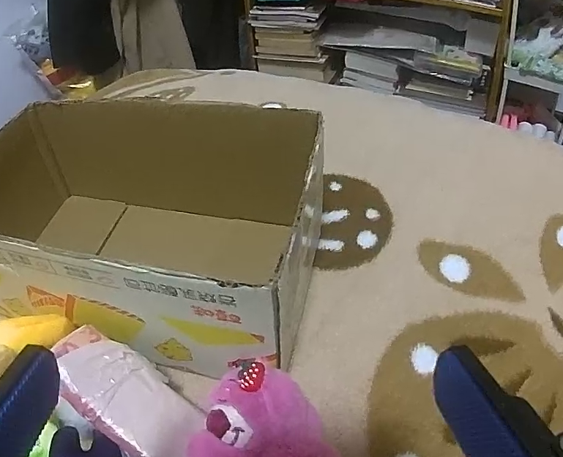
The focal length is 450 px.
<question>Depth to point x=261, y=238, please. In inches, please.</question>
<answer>14.1 in</answer>
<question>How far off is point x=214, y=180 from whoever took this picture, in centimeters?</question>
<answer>34.9 cm</answer>
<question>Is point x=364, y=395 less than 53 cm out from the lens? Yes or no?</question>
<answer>yes</answer>
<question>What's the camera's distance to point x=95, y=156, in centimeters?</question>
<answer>35.8 cm</answer>
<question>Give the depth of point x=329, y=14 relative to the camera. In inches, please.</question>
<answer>44.5 in</answer>
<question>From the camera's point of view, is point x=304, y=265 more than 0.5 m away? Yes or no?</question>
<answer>no</answer>
